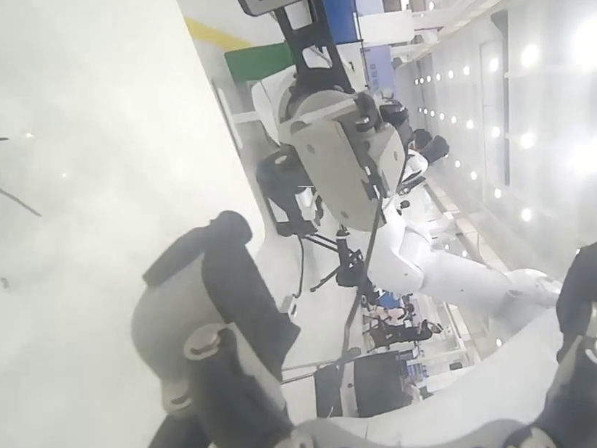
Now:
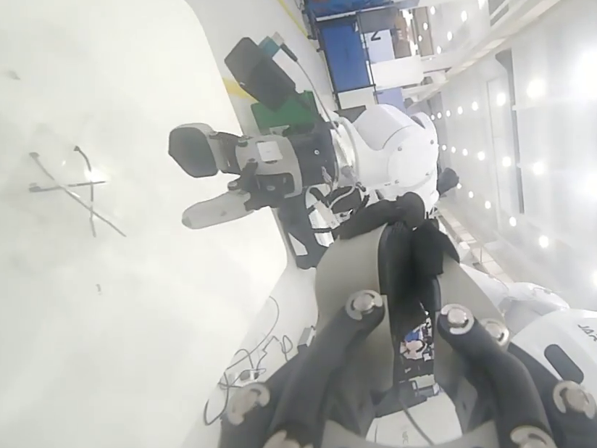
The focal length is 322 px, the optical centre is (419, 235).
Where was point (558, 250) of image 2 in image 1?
[539, 223]
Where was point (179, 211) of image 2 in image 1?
[123, 179]
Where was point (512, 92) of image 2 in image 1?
[505, 58]
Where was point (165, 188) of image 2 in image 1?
[103, 149]
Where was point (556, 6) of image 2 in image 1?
out of view
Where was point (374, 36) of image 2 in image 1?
out of view
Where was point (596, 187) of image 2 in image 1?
[583, 163]
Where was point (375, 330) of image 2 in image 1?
moved
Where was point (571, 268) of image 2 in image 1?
[552, 243]
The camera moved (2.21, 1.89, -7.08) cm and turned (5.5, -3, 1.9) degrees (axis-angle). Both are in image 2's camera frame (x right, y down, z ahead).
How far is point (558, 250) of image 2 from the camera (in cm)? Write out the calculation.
Match in image 1: (539, 223)
Lens distortion: small
Corrected for the turn = (539, 223) rotated by (-5.5, 3, -1.9) degrees = (559, 250)
Parallax in x = 559 - 558 = 1 px, too small to triangulate
Estimated depth ≈ 593.7 cm
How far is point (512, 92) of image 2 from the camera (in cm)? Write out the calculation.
Match in image 1: (505, 58)
Lens distortion: small
Corrected for the turn = (505, 58) rotated by (-5.5, 3, -1.9) degrees = (514, 91)
Parallax in x = 514 - 512 = 2 px, too small to triangulate
Estimated depth ≈ 630.8 cm
